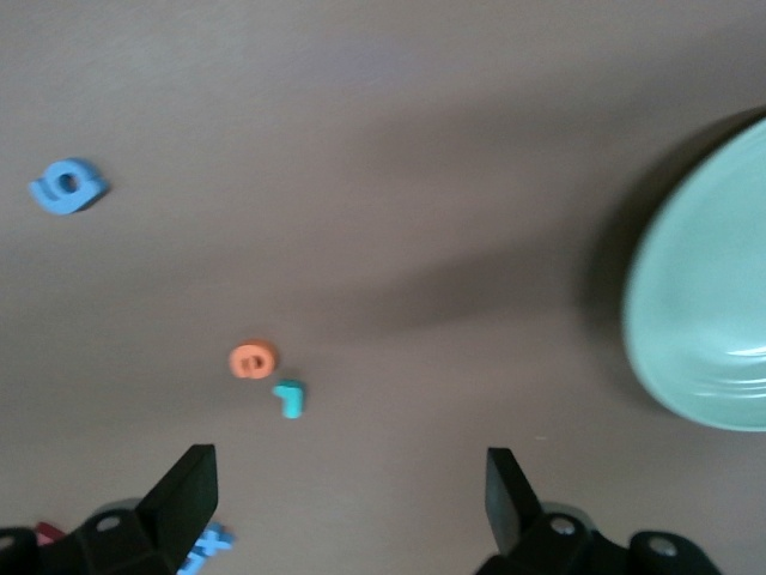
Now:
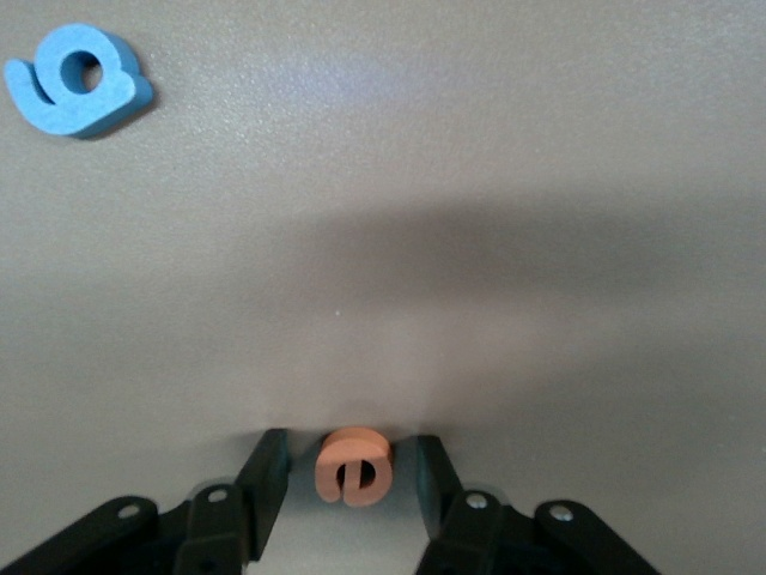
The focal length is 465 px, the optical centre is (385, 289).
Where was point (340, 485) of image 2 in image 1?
[244, 370]
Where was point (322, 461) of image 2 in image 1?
[234, 359]
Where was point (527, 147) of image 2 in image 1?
[304, 191]
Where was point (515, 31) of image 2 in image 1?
[284, 134]
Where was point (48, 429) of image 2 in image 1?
[92, 359]
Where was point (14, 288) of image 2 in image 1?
[58, 290]
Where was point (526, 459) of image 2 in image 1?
[342, 346]
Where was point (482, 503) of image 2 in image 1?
on the gripper
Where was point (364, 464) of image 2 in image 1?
[257, 357]
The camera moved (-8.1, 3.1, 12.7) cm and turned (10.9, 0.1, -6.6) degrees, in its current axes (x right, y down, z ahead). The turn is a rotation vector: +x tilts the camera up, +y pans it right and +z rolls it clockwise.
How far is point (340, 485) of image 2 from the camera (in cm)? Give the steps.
Same point in image 1: (244, 370)
Lens distortion: small
Without the rotation = (244, 370) rotated by (-10.9, -0.1, 6.6) degrees = (222, 447)
Parallax in x = 222 − 340 = -118 px
Pixels from centre = 222 − 385 = -163 px
Depth = (focal length × move right − pixels from centre × move ahead) / parallax = (465 × (-8.1) − (-163) × 12.7) / (-118) = (-3766.5 − (-2070.1)) / (-118) = -1696.4 / (-118) = 14.4 cm
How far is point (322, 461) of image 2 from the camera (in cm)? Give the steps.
Same point in image 1: (234, 359)
Lens distortion: small
Without the rotation = (234, 359) rotated by (-10.9, -0.1, 6.6) degrees = (214, 434)
Parallax in x = 214 − 322 = -108 px
Pixels from centre = 214 − 385 = -171 px
Depth = (focal length × move right − pixels from centre × move ahead) / parallax = (465 × (-8.1) − (-171) × 12.7) / (-108) = (-3766.5 − (-2171.7)) / (-108) = -1594.8 / (-108) = 14.8 cm
